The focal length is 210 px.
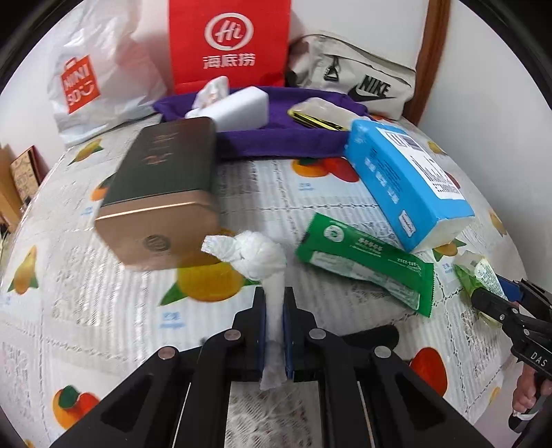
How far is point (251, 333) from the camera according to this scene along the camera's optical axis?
79mm

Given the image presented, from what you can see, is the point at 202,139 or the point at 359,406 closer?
the point at 359,406

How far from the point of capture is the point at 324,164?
0.778 feet

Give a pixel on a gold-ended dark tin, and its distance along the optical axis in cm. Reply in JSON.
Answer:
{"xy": [162, 193], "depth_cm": 10.4}

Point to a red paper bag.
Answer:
[228, 45]

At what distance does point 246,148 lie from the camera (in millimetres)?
210

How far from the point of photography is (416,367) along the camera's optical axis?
0.365 feet

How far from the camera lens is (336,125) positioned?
245mm

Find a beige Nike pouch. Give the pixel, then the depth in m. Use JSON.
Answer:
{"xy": [359, 79], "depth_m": 0.336}

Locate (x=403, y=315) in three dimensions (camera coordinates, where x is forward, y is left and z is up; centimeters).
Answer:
(13.6, -10.3, -6.0)

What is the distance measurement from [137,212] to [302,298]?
11.7 cm

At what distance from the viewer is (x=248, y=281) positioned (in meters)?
0.146

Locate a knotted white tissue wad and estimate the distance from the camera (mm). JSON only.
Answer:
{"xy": [255, 255], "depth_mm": 121}

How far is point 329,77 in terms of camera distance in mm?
338

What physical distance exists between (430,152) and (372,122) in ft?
0.905

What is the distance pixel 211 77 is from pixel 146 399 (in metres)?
0.459

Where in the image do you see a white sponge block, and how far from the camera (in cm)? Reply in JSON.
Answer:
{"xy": [242, 107], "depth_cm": 19.5}

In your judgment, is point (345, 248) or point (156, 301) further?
point (345, 248)

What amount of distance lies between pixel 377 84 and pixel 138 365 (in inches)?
23.54

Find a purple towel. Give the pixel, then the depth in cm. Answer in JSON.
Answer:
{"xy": [283, 138], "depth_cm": 21.1}

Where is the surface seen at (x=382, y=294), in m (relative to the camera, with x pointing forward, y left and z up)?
(0.146, -0.085, -0.043)

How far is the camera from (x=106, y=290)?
125 mm

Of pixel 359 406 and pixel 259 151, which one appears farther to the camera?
pixel 259 151
